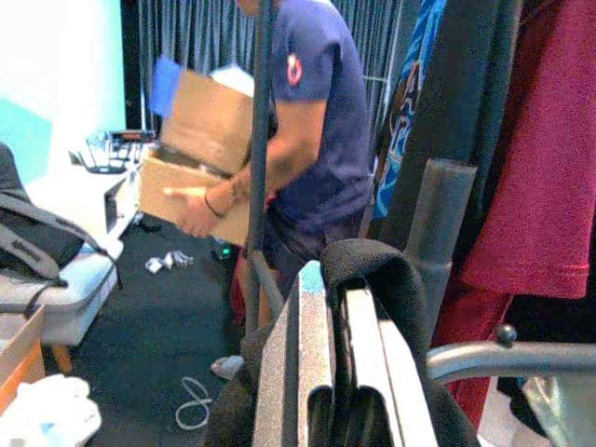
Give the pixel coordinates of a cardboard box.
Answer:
(206, 122)

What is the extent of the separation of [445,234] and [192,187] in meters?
0.76

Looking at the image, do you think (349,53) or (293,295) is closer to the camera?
(293,295)

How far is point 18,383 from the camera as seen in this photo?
105.8cm

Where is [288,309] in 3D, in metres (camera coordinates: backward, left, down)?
(-0.085, 0.003, 0.019)

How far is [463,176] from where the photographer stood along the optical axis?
0.404 feet

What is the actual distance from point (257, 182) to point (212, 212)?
248 mm

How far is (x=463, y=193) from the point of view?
0.412ft

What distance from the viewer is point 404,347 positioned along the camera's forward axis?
0.08m

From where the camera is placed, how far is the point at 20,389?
95.5 cm

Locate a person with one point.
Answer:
(317, 140)

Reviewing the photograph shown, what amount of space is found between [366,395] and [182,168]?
819 millimetres

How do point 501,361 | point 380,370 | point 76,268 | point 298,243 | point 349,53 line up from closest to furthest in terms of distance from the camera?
1. point 380,370
2. point 501,361
3. point 349,53
4. point 298,243
5. point 76,268

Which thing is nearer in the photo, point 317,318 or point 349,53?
point 317,318

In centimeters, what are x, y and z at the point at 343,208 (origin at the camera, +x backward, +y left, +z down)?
(-88.8, -10.2, -4.2)

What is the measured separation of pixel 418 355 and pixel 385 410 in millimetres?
31

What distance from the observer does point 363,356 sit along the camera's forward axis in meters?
0.07

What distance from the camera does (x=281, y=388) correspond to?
6.9cm

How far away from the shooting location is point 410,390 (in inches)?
2.66
